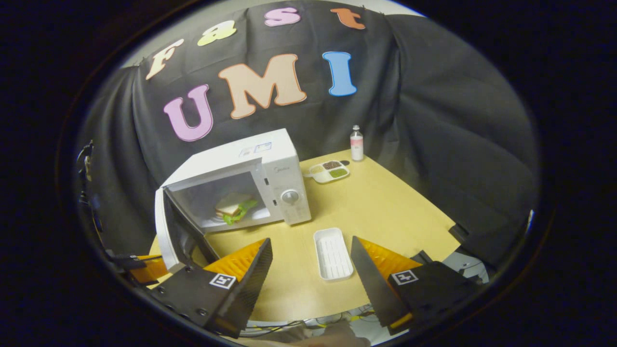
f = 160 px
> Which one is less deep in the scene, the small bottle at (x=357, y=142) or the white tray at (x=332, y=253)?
the white tray
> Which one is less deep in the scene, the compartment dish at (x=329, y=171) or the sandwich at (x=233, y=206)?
the sandwich
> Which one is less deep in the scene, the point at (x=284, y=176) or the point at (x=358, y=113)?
the point at (x=284, y=176)
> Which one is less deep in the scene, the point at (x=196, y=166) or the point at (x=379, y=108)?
the point at (x=196, y=166)
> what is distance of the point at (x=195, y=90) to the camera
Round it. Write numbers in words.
forty-six centimetres
